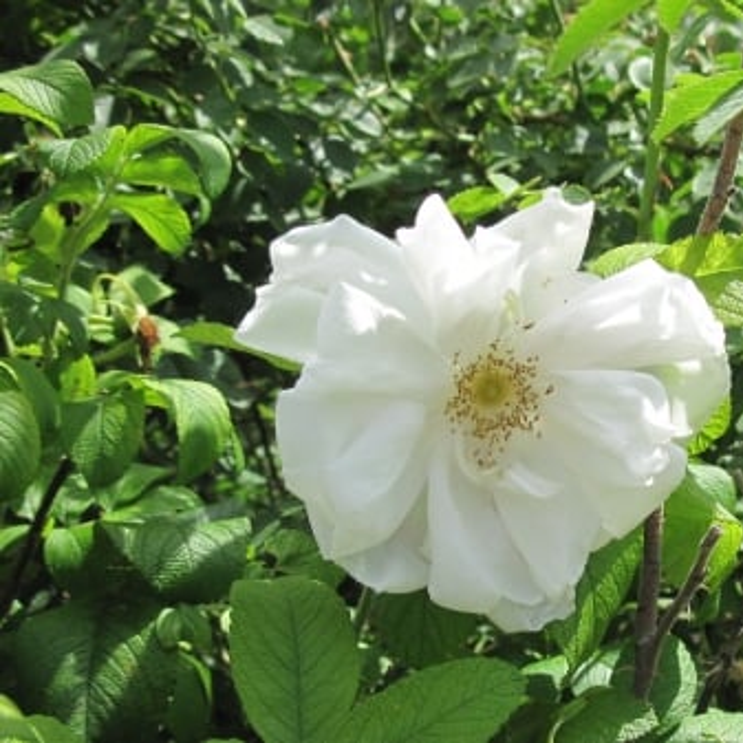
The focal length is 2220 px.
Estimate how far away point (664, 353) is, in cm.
39.6
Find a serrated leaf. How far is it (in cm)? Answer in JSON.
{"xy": [95, 669], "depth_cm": 45.6}
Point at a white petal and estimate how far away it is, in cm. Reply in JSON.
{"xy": [629, 322], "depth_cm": 39.2}
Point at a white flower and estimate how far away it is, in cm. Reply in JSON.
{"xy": [479, 402], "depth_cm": 40.9}
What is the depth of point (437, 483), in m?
0.400
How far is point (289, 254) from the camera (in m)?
0.395
